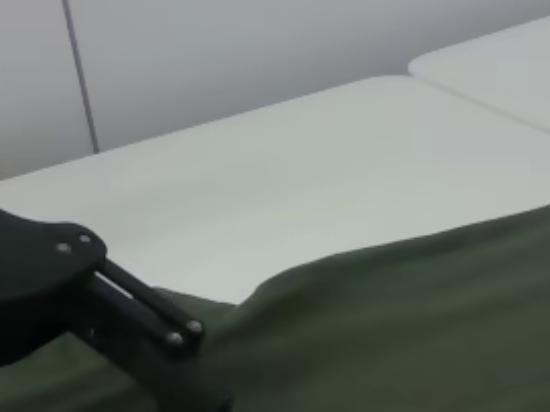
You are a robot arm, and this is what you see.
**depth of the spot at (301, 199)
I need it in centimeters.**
67.7 cm

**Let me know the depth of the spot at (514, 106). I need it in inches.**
29.8 in

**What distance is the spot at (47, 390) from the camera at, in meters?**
0.507 m

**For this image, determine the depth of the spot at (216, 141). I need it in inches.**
30.8 in

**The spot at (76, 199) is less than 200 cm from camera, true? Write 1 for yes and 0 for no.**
1

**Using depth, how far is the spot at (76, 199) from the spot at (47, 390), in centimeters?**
23.5 cm

